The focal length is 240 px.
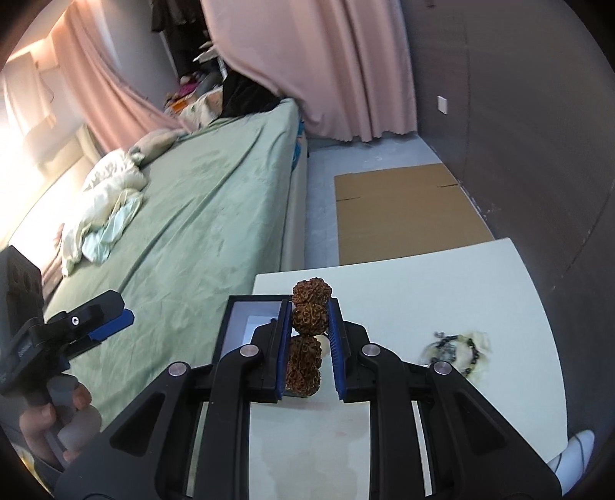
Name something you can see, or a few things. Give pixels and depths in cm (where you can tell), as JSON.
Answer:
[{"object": "brown bead bracelet", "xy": [309, 319]}, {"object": "black box", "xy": [227, 331], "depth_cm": 27.4}]

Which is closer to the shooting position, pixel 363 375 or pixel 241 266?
pixel 363 375

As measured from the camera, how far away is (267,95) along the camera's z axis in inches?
46.39

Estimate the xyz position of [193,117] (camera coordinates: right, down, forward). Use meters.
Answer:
(-0.869, -0.974, 1.448)

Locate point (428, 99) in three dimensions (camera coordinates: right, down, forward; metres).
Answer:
(0.732, -0.892, 1.095)

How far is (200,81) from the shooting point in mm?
1788

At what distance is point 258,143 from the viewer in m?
0.832

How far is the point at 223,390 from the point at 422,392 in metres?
0.064

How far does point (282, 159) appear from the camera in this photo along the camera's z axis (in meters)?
0.763

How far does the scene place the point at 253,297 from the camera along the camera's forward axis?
11.50 inches

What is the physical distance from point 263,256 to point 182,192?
49.5 centimetres

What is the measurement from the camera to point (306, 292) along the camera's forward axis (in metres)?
0.122

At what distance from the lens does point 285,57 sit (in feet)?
3.594

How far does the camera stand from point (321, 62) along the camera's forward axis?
3.638 feet

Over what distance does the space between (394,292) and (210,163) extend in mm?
822

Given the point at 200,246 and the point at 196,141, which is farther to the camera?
the point at 196,141

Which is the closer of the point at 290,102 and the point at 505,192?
the point at 505,192

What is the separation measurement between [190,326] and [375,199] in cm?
102.1
